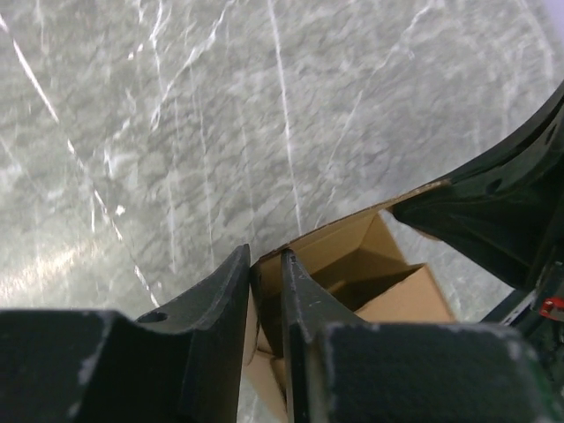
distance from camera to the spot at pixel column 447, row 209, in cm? 17.6 cm
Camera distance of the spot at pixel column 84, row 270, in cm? 23.7 cm
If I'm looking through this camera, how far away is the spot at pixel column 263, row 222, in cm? 28.7 cm
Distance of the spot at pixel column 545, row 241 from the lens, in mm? 137 mm
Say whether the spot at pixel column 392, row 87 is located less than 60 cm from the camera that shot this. yes
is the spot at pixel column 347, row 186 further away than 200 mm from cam yes
